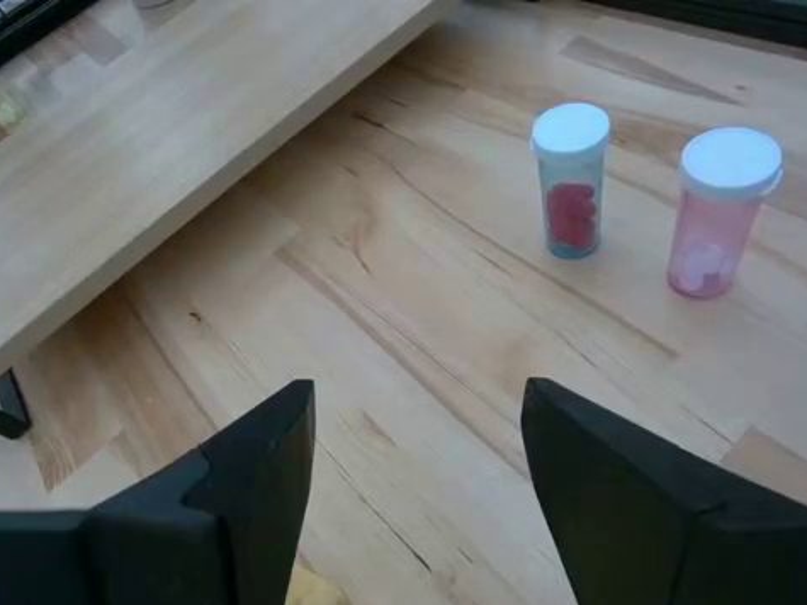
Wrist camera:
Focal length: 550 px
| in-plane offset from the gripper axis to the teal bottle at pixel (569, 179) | Right by 0.06 m / up by 0.03 m |
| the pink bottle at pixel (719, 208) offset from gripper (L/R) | Right by 0.10 m |
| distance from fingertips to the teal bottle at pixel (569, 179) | 0.13 m |
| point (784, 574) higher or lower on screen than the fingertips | Lower |
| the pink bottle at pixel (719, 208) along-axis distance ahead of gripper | 0.08 m |
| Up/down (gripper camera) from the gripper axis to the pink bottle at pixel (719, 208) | Up |
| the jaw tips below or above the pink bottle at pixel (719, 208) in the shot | Below |
